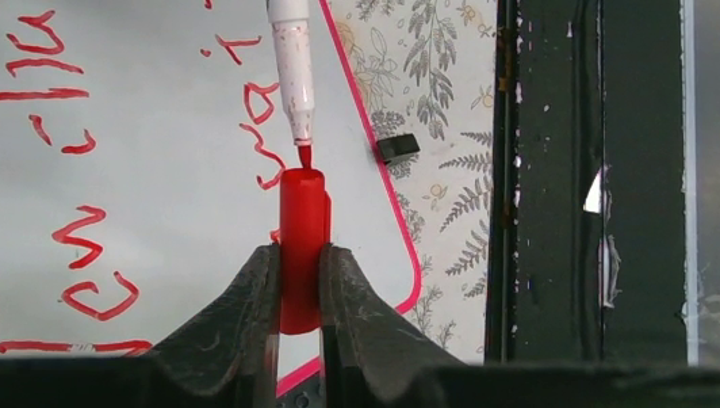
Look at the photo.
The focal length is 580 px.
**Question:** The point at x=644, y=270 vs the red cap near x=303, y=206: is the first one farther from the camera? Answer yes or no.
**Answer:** Yes

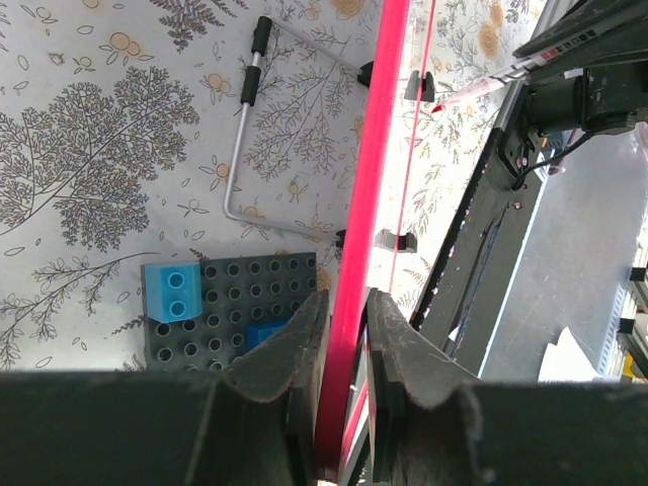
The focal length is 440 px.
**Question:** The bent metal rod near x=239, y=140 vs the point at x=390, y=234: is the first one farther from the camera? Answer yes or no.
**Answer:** No

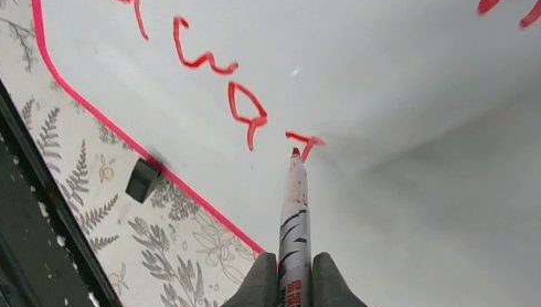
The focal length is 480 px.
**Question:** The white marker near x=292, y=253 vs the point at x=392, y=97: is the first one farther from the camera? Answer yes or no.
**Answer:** No

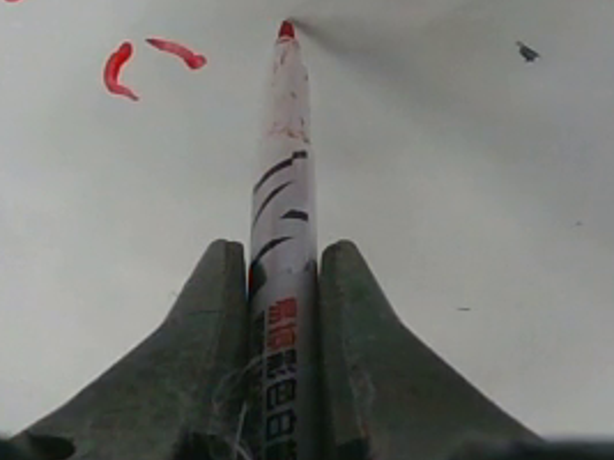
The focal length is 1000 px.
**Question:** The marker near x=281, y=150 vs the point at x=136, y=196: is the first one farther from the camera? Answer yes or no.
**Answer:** No

